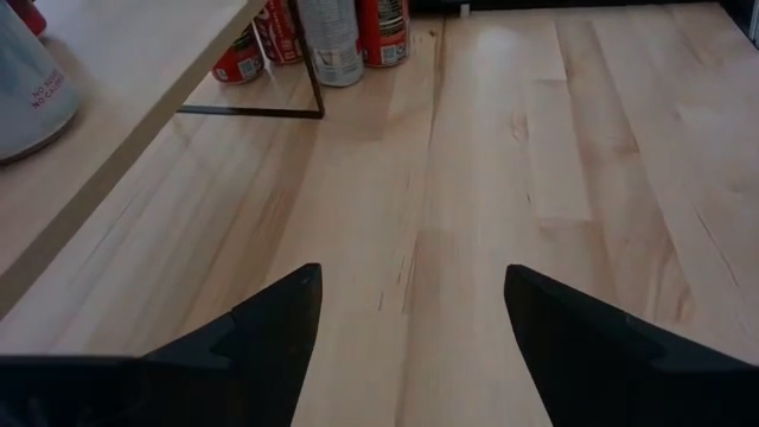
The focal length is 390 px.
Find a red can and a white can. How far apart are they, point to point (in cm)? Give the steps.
Red can: at (391, 36), depth ≈ 42.3 cm
White can: at (38, 95), depth ≈ 17.0 cm
Offset across the image ≈ 22.0 cm
Depth offset = 42.3 - 17.0 = 25.3 cm
Straight-line distance = √(offset across the image² + depth offset²) = √(22.0² + 25.3²) = 33.5 cm
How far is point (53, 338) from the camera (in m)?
0.281
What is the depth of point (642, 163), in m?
0.324
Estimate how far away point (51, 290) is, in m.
0.308
